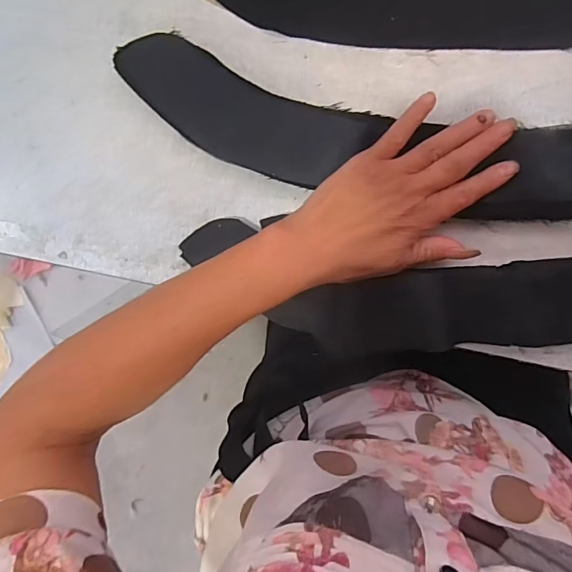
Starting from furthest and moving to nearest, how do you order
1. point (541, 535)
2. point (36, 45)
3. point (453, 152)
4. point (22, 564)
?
point (36, 45) > point (453, 152) > point (541, 535) > point (22, 564)

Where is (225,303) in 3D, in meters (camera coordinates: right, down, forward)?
(-0.036, 0.009, 0.288)

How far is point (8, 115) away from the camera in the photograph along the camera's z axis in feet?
1.26

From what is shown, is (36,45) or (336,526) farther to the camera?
(36,45)

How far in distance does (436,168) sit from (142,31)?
25.8 cm

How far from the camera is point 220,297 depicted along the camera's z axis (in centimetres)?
28.7

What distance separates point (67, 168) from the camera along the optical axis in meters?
0.38

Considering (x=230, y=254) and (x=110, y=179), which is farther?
(x=110, y=179)

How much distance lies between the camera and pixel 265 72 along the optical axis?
0.34m

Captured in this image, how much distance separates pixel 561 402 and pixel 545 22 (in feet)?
1.19

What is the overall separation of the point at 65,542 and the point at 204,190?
0.24 m

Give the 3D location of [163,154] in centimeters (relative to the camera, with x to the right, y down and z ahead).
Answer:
(-9.8, -10.9, 36.5)

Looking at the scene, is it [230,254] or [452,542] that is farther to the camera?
[230,254]

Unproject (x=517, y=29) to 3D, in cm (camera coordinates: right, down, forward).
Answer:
(17.5, -19.4, 31.3)

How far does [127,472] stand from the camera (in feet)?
3.00

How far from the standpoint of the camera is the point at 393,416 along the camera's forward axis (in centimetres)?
39.2

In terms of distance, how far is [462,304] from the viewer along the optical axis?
0.32 metres

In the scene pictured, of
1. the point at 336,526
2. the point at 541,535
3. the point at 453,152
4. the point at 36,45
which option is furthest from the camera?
the point at 36,45

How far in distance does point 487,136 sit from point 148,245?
27.0 centimetres

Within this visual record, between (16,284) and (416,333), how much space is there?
0.81 meters

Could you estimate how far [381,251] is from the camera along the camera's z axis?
11.70 inches

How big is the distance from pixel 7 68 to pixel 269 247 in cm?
28.9

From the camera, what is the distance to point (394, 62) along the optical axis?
1.066 feet
